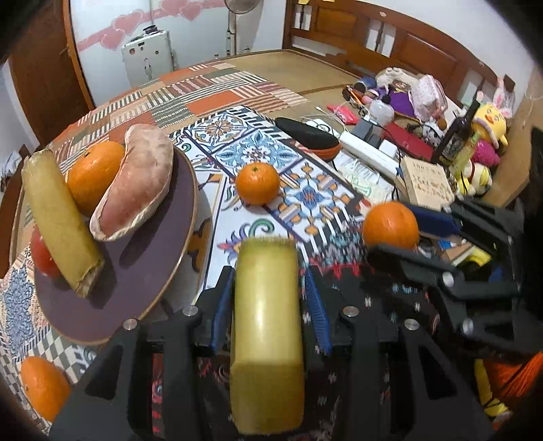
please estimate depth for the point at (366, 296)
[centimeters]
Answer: 12.9
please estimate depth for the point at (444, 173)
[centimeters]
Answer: 33.6
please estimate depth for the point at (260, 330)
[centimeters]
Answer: 8.5
